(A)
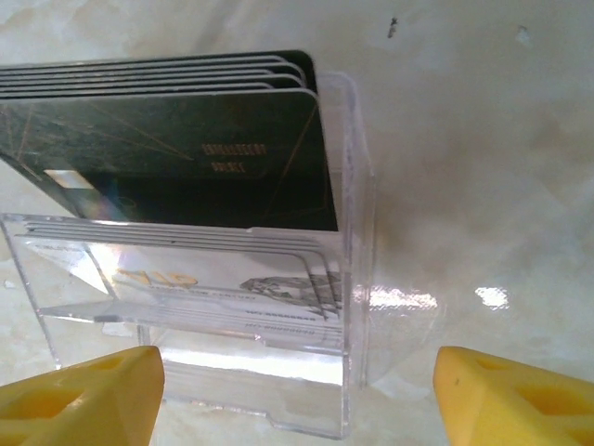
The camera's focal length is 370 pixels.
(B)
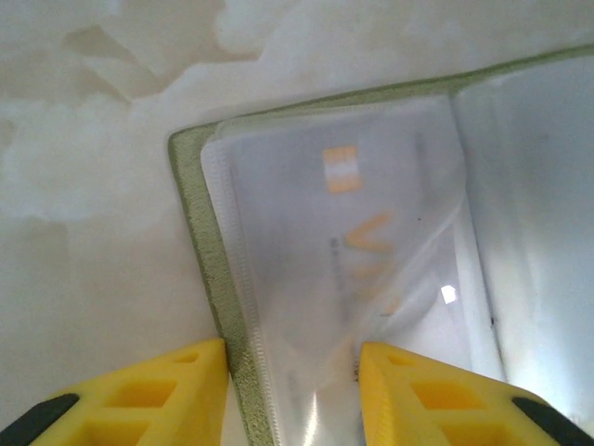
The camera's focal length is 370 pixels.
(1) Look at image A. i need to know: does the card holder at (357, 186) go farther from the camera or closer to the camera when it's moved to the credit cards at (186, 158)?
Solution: Closer
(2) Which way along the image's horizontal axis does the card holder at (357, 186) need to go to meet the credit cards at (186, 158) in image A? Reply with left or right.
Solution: Left
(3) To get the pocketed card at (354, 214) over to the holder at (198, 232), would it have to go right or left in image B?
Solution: Left
